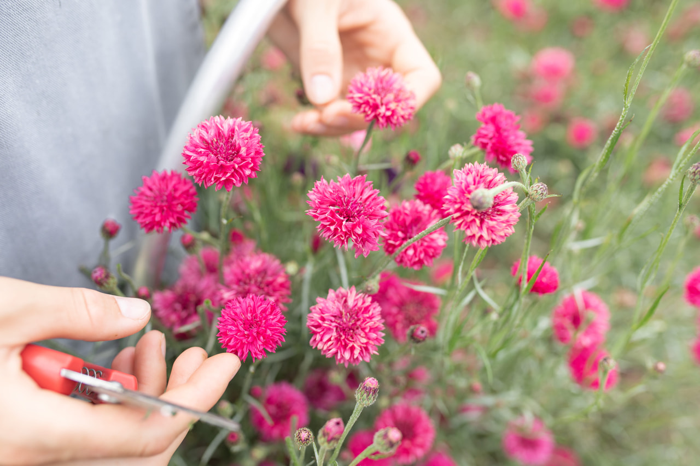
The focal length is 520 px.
Of the red plastic handle at (x=57, y=361) and the pink cornflower at (x=485, y=219), the camera is closer to the red plastic handle.
The camera sees the red-handled scissors at (x=100, y=384) at a depth of 23.2 centimeters.
The metal scissor blade at (x=144, y=399) has a depth from the camera of 22.6 centimeters.
The camera sees pixel (x=156, y=206) at a depth of 33.1 centimeters.
distance from the metal scissor blade at (x=144, y=399) to pixel (x=495, y=126) is roughly 26.7 centimeters
